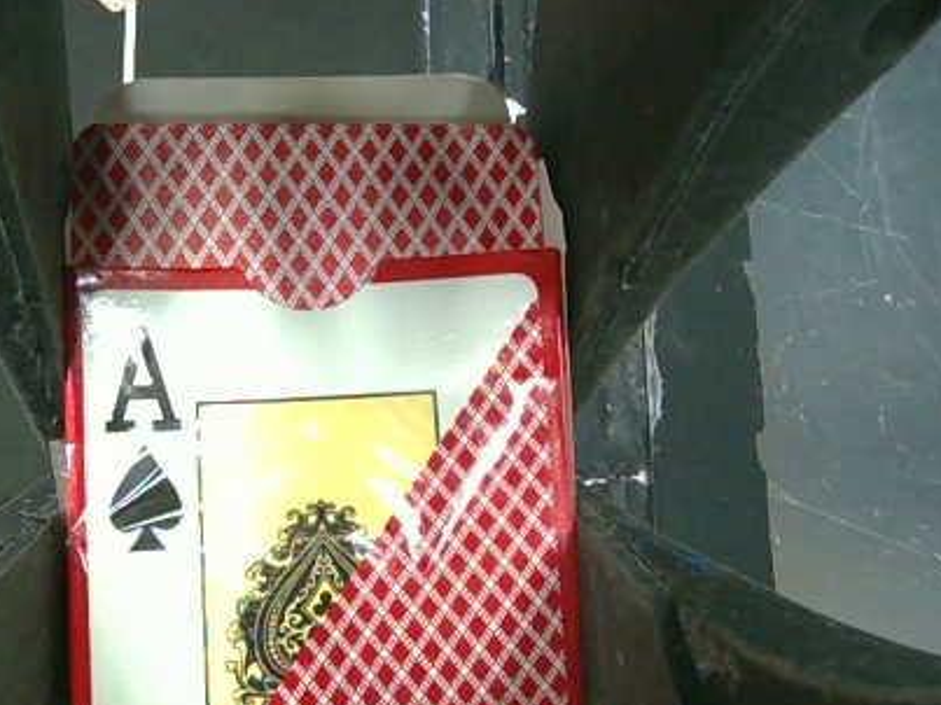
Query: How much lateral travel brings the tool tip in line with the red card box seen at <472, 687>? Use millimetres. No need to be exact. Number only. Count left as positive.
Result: -12
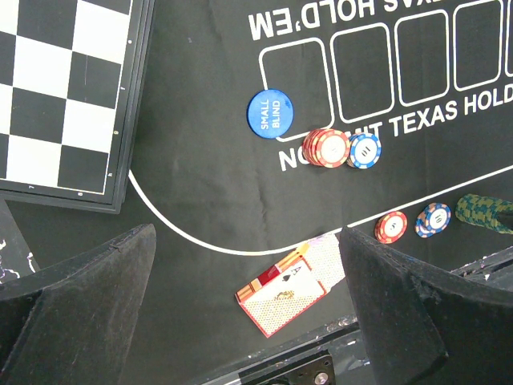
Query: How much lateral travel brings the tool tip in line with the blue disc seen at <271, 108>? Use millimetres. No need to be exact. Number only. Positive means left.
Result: -22
